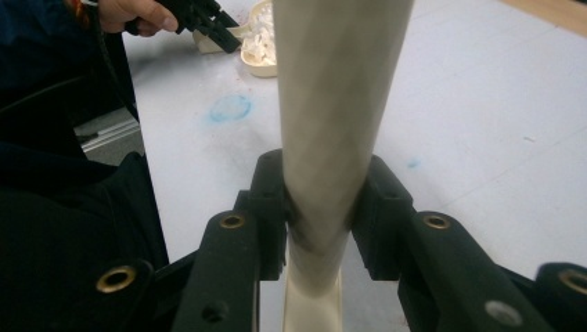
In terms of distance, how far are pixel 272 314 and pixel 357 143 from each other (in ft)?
0.599

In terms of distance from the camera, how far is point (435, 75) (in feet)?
1.104

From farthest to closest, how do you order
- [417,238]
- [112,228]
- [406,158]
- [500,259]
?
[112,228]
[406,158]
[500,259]
[417,238]

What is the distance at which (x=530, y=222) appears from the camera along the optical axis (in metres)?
0.227

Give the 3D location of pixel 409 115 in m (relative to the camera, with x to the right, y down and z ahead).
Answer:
(0.119, -0.053, 0.306)

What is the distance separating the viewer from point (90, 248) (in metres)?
0.275

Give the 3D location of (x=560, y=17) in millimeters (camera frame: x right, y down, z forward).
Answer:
(347, -194, 388)

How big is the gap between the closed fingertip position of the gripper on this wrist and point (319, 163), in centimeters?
3.7

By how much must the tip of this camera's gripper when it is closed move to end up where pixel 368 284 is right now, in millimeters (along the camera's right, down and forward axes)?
(46, 77, 104)

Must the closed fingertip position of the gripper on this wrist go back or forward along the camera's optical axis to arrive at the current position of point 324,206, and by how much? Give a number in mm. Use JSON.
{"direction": "back", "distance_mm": 26}

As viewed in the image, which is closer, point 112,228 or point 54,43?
point 112,228

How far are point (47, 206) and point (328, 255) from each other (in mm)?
294

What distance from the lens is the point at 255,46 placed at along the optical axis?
0.381m

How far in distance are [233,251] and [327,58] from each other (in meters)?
0.043

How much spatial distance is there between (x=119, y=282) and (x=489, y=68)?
0.395 m

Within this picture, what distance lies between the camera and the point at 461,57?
13.70 inches

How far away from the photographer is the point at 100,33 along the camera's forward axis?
1.194ft

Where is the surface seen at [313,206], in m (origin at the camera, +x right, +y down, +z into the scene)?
(0.006, 0.012, 0.087)

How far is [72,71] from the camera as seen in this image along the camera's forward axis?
0.407 m

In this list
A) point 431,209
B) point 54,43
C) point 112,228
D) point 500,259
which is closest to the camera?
point 500,259

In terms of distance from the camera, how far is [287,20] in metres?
0.057

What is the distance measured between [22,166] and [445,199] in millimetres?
423

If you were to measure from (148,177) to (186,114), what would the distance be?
0.308 ft

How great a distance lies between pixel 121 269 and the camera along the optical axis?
61 mm

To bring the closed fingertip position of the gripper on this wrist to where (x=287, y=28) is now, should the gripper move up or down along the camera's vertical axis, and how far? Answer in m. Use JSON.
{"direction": "up", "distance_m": 0.035}

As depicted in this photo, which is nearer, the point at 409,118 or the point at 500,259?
the point at 500,259

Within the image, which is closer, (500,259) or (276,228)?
(276,228)
